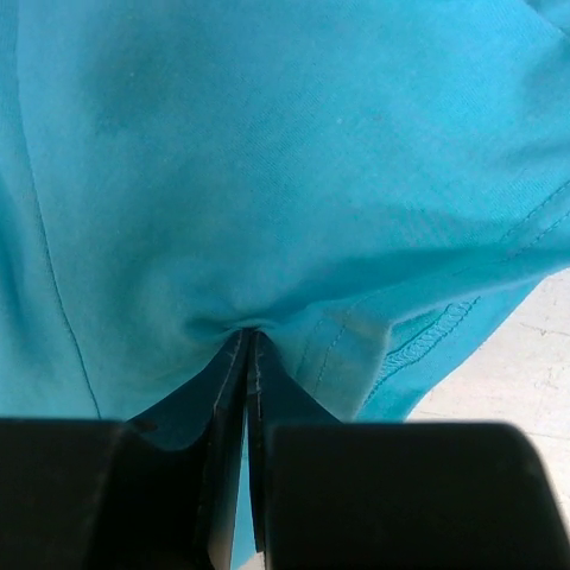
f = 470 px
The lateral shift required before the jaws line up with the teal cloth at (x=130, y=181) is 3.2cm to the left.
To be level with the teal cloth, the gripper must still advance 2.3cm.
